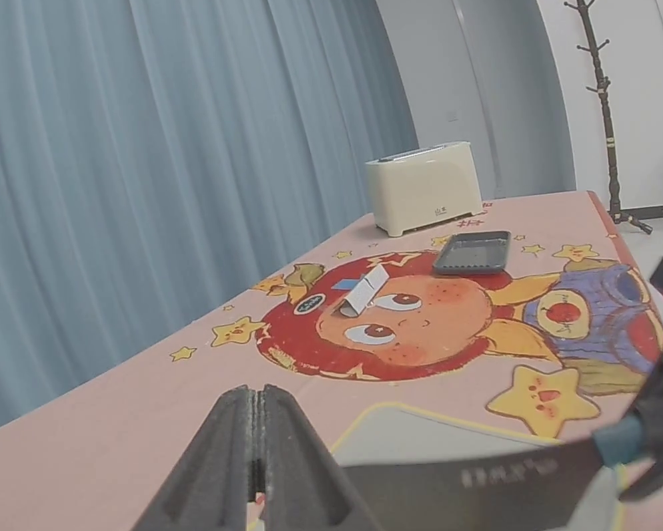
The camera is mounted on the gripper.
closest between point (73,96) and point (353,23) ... point (73,96)
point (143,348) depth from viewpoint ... 93.7 cm
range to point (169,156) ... 98.0 cm
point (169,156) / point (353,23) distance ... 188.4 cm
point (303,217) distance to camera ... 157.7 cm
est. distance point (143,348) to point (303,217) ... 90.6 cm
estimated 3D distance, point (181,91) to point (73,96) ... 39.4 cm
